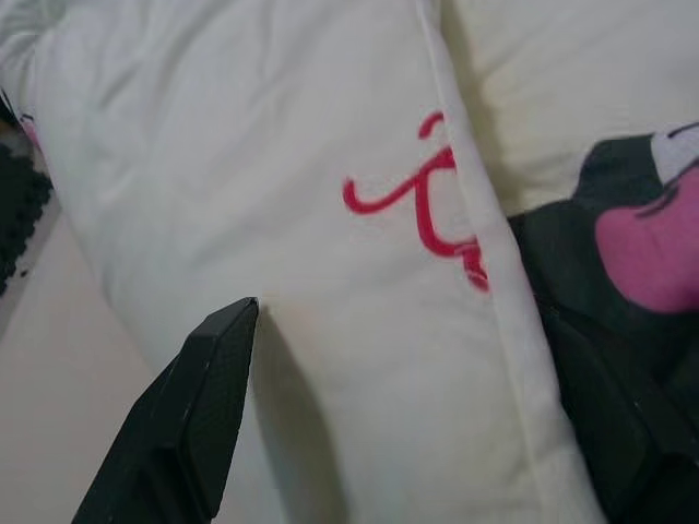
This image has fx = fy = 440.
Input: The point at <198, 245> vs the point at <556, 299>: is the first one nearer the camera? Yes or no?
Output: No.
Input: Compute the depth of the point at <352, 507> in camera coordinates. (in mm)
Output: 97
Input: Distance between the point at <450, 321> and the point at <165, 201> please
(in mm)
Output: 105
Input: Is the point at <605, 415> more remote from the camera than the point at <450, 321>? Yes or no?
Output: No.
Input: the point at <450, 382> further than 39 millimetres from cam
Yes or no?
Output: Yes.
Input: From where this photo was taken, how far away is the point at <165, 201> in mm?
Output: 148
Input: Please estimate how far the point at <352, 507> lies from the point at <450, 382>. (in mm)
Output: 37
Input: Estimate the true distance between the point at <556, 299> and the point at <198, 245>. (in mm)
Output: 96
